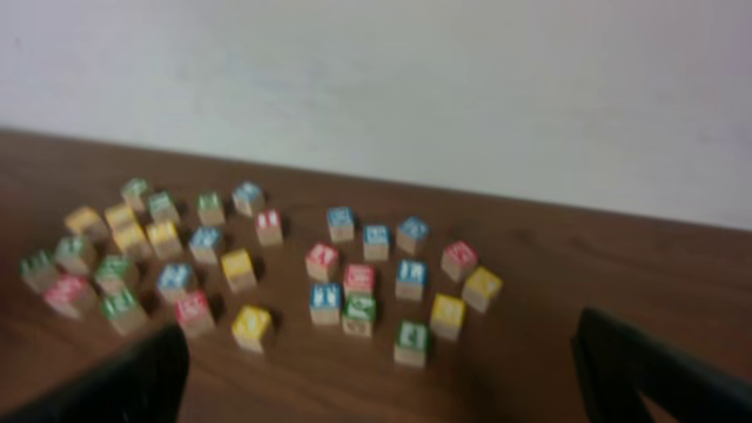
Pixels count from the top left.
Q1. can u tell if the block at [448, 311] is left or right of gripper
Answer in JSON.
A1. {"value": "right"}

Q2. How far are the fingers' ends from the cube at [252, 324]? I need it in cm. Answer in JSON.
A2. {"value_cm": 32.4}

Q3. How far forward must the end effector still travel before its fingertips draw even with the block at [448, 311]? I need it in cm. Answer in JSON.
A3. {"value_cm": 24.6}

